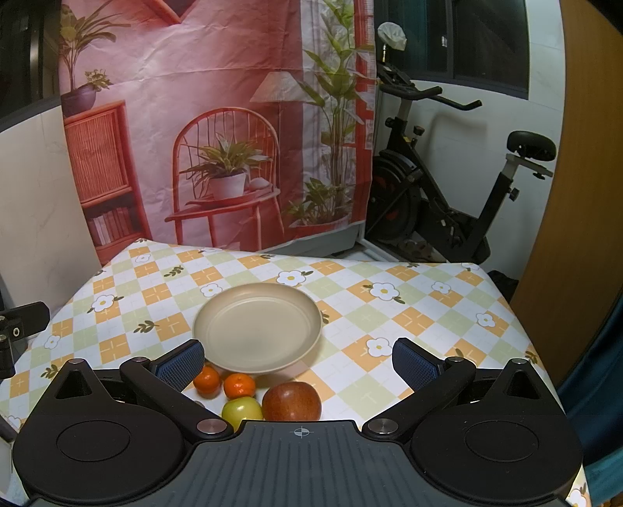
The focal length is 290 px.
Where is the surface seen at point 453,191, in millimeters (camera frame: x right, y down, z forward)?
(811, -427, 1333)

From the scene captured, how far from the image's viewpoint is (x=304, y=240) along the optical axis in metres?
1.317

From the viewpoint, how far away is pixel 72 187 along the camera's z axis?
879 mm

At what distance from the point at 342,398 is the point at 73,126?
97.2 centimetres

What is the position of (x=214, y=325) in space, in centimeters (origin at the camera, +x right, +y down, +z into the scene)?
(-13.3, 8.4, 44.3)

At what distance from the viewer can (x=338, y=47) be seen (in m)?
0.915

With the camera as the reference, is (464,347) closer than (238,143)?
Yes

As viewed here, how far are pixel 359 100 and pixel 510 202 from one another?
33.44 inches

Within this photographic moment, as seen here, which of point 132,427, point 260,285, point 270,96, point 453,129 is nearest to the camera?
point 132,427

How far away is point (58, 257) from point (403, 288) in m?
1.329

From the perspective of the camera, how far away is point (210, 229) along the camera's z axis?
104.6cm

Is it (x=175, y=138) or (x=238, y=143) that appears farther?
(x=238, y=143)

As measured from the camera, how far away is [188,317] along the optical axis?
1.541 feet

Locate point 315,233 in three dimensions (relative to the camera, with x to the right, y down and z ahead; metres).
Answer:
(0.080, -0.181, 1.340)

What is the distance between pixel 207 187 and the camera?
95.7 cm

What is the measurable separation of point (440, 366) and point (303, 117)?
1126mm

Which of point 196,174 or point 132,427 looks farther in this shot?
point 196,174

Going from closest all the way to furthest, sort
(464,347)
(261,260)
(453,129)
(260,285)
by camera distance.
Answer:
(464,347), (260,285), (261,260), (453,129)

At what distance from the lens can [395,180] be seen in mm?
1308

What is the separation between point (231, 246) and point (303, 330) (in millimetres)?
766

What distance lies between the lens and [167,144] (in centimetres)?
80.3

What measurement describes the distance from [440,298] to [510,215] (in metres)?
1.011

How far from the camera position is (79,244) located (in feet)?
3.257
